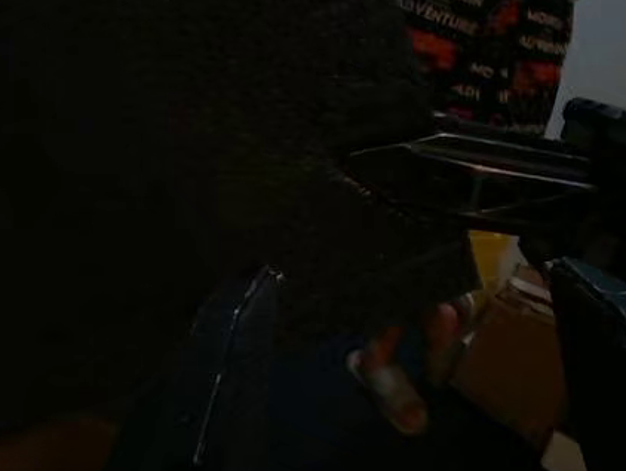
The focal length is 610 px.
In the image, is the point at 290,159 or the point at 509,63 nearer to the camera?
the point at 290,159

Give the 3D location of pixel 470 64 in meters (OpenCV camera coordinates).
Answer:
(0.248, -0.268, 0.920)

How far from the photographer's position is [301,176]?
0.551 ft

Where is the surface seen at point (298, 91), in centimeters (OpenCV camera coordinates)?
(-0.4, -3.8, 15.9)

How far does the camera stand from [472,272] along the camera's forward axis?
0.180m

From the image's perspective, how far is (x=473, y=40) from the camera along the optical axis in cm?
91.3

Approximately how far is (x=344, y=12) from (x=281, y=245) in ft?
0.219

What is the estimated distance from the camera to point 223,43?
154 millimetres

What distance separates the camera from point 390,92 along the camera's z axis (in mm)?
158

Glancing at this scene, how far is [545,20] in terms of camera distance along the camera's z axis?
90.1 centimetres

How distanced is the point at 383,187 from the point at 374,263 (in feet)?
0.080

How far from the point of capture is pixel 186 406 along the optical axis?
0.244ft

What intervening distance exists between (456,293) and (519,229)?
2.7 centimetres

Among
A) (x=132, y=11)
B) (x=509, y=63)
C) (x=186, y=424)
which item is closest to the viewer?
(x=186, y=424)

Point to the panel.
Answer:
[140, 116]

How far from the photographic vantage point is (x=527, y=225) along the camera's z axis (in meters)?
0.171

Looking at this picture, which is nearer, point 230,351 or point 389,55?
point 230,351

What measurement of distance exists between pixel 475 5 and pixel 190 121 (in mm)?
856
